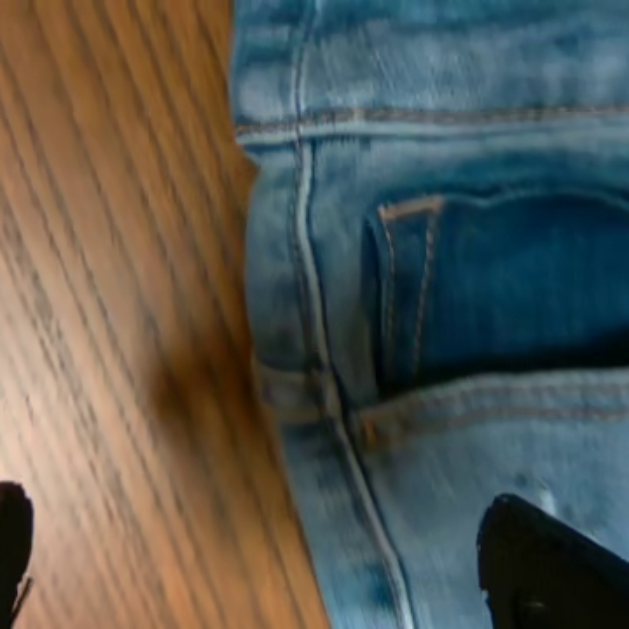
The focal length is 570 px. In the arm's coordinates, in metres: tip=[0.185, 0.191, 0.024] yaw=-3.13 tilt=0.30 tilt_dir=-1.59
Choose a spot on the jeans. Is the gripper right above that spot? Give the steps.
Jeans: pixel (532, 245)
Spot straight below the gripper: (254, 441)
Error right in the picture ≈ 0.058 m
Error up in the picture ≈ 0.044 m
Picture right, in the arm's axes = (cos(yaw), sin(yaw)) = (cos(-3.13), sin(-3.13)) = (-1.000, -0.012)
Picture up, in the arm's axes = (-sin(yaw), cos(yaw)) = (0.012, -1.000)
Move = error right * picture right + error up * picture up = 0.058 * (-1.000, -0.012) + 0.044 * (0.012, -1.000) = (-0.057, -0.045) m
Target = tip + move = (0.185, 0.191) + (-0.057, -0.045) = (0.128, 0.146) m
Length of the move = sqrt((-0.057)^2 + (-0.045)^2) = 0.073 m
Lined up (within 0.02 m)? 0.073 >= 0.02, so no
